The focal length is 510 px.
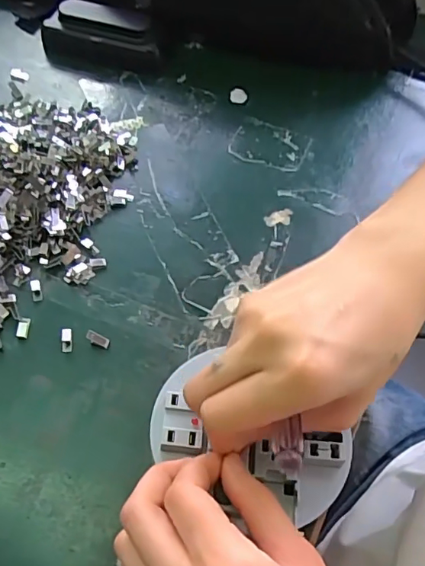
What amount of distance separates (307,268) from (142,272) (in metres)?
0.129

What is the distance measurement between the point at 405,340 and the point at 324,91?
287 mm

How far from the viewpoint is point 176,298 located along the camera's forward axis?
1.065 ft

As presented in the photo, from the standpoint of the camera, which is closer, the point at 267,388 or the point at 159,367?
the point at 267,388

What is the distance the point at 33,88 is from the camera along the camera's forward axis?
434mm

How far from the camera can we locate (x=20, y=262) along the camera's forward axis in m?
0.329

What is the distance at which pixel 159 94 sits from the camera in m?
0.440

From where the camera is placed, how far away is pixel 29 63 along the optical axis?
45.7cm

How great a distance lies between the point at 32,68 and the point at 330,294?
1.195ft

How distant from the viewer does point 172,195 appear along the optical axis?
37.5 centimetres

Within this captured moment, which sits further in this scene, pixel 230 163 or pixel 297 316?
pixel 230 163

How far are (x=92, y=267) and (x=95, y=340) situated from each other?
57 millimetres

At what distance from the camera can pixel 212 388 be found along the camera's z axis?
0.213m

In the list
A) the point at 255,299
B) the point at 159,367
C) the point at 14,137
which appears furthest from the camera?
the point at 14,137

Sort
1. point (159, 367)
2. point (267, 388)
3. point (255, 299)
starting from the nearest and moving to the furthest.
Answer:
point (267, 388) → point (255, 299) → point (159, 367)

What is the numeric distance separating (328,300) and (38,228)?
0.683ft

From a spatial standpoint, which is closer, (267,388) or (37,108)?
(267,388)

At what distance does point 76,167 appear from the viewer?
1.211ft

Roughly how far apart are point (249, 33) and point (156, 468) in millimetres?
382

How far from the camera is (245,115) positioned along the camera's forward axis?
1.417ft

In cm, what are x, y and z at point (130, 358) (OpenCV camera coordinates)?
(-5.0, 4.6, 29.8)

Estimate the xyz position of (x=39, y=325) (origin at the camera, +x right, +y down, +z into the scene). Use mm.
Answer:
(-107, 26, 304)

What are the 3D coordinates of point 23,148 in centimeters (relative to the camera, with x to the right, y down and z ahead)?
(-13.3, -9.3, 36.2)
